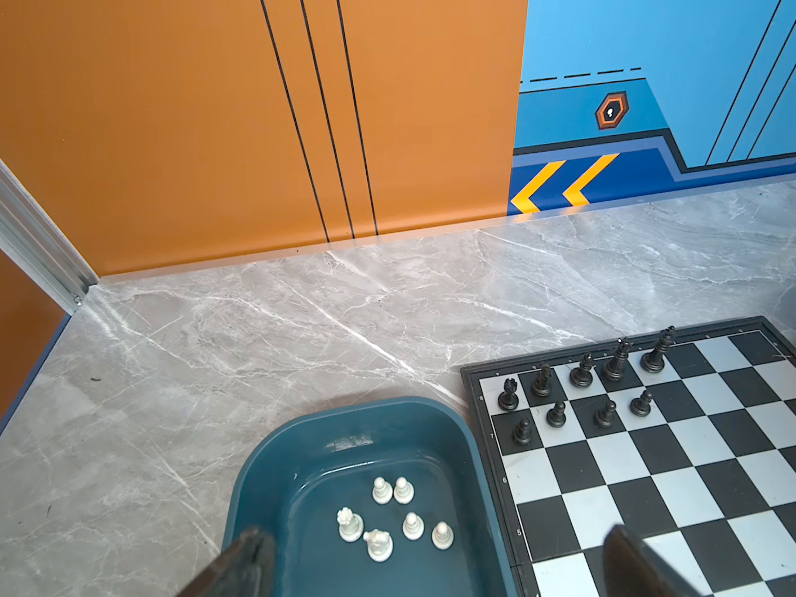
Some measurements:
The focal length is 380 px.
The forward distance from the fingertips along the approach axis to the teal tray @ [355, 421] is 16.9 cm.
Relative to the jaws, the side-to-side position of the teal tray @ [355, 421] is 5.9 cm left.
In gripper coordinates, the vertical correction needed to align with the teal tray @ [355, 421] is 9.9 cm down.
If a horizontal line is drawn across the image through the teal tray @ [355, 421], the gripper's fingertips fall below it.
